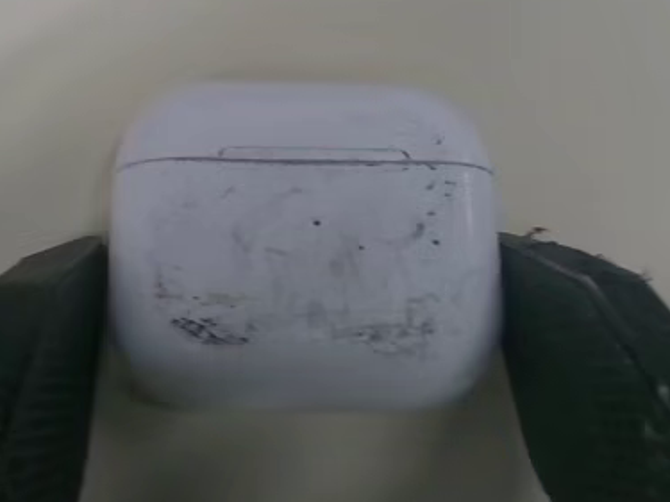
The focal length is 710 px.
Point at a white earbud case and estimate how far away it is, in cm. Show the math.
Position in the image: (306, 256)
Edges: (109, 246), (497, 246)
Size in the image = 497 - 109 = 388 px
Actual size: about 4.8 cm
Distance = focal length * actual size / size in the image = 710 * 4.8 / 388 = 8.8 cm
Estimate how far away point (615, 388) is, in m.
0.067
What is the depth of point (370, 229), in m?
0.083
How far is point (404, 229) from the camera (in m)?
0.083
